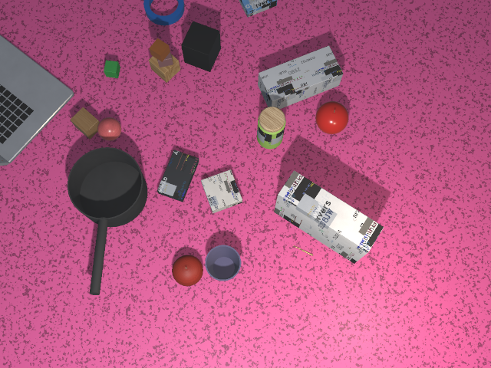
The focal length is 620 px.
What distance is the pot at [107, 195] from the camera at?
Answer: About 1.49 meters
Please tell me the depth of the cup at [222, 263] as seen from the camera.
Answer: About 1.45 meters
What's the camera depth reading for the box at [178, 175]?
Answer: About 1.48 meters
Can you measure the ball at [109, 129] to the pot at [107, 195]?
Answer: About 0.16 meters
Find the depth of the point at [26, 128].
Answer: About 1.52 meters
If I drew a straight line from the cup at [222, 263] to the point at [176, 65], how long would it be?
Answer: About 0.50 meters
